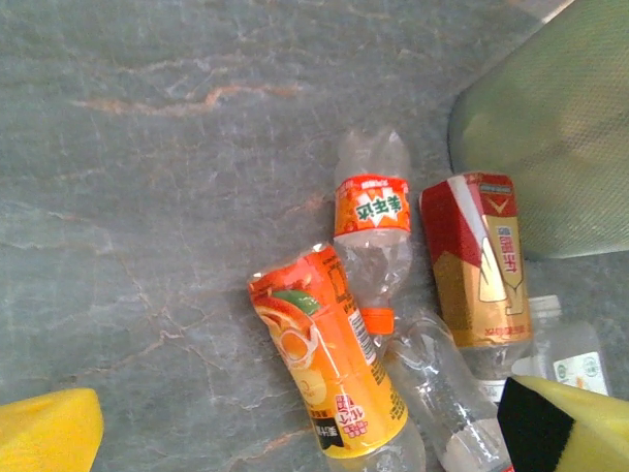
**gripper close to the white-labelled bottle at pixel (573, 365): should it move right or left to back off? Return JSON.**
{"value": "left"}

**To reach the red-and-gold bottle at pixel (477, 257), which way would the orange-labelled bottle at pixel (329, 372) need to slide across the image, right or left? Return JSON.**
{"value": "right"}

**Moving the white-labelled bottle at pixel (573, 365) toward the red-and-gold bottle at pixel (477, 257): up or down, as seen in the picture? Return JSON.**
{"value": "up"}

**Hey, if I nudge the gripper 13 in forward, are the fingertips going to end up short of the white-labelled bottle at pixel (573, 365)? Return JSON.**
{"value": false}

